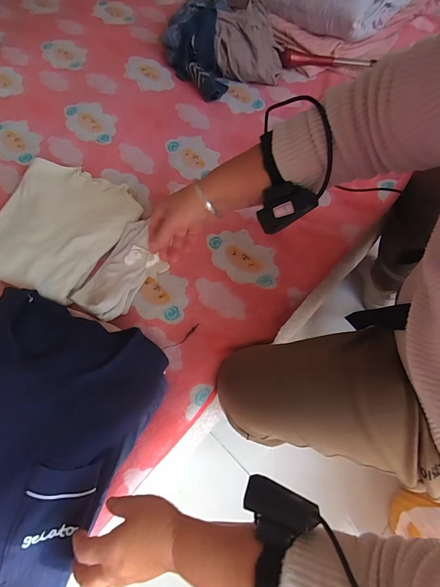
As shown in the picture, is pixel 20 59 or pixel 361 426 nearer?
pixel 361 426

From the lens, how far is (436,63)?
0.798 ft

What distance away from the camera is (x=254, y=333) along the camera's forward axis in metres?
0.555

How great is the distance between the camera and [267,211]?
37.0cm

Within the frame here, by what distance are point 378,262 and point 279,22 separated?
732mm

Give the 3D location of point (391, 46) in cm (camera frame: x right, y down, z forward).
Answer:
(50.7, -73.5, 87.4)

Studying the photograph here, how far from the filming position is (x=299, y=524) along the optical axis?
303 mm

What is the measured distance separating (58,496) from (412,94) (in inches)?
22.99

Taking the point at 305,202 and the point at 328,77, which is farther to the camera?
the point at 328,77

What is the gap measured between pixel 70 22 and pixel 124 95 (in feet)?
1.192

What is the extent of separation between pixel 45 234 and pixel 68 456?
402mm

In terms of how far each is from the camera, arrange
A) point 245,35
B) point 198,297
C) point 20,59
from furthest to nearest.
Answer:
point 20,59, point 245,35, point 198,297

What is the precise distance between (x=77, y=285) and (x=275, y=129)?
0.442 metres

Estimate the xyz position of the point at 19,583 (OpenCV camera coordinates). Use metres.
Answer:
(-0.239, 0.343, 0.392)

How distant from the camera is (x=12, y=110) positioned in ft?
2.441

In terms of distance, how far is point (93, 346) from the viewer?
46.7 centimetres

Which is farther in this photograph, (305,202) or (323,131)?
(305,202)

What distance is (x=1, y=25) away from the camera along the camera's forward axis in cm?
89.1

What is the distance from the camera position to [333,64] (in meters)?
0.808

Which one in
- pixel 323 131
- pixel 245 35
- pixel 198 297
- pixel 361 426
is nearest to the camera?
pixel 323 131

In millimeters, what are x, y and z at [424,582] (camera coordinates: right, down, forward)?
(144, 202, 236)

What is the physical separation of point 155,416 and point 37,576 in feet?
0.713

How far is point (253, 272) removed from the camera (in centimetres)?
59.7
